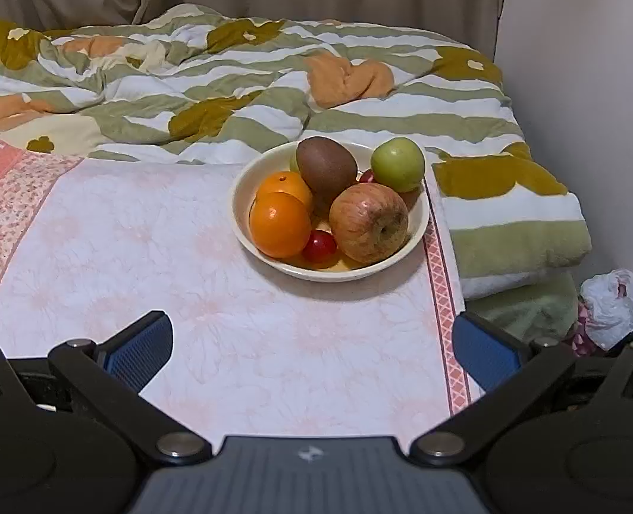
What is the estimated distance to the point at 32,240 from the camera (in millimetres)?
437

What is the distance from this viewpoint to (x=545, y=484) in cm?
4.7

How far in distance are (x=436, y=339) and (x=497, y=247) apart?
296mm

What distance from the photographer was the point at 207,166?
1.788 ft

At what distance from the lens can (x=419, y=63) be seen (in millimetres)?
1055

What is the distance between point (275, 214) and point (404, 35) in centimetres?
110.9

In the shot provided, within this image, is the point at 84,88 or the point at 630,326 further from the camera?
the point at 84,88

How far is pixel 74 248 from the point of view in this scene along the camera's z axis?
0.432 m

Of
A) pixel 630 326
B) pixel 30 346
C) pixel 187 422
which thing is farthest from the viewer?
pixel 630 326

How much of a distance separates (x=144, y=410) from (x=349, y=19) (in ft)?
5.211

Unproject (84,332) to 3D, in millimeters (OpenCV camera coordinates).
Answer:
(-213, 74, 367)

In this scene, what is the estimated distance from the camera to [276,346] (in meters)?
0.369

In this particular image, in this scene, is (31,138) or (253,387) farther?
(31,138)

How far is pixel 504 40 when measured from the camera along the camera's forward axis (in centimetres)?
121.7

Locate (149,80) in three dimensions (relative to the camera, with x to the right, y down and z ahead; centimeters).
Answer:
(-40.6, -42.2, 96.1)

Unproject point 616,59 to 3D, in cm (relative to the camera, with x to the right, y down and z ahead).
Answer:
(61.8, -38.2, 68.6)

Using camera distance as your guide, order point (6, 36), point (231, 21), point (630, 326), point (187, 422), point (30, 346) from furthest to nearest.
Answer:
point (231, 21), point (6, 36), point (630, 326), point (30, 346), point (187, 422)

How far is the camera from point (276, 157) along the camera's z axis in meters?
0.490

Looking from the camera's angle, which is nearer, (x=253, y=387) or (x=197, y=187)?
(x=253, y=387)

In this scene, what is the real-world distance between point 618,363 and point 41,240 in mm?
523

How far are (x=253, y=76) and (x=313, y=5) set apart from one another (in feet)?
1.909

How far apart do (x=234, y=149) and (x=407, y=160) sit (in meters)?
0.435

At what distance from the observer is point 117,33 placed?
1.253 metres
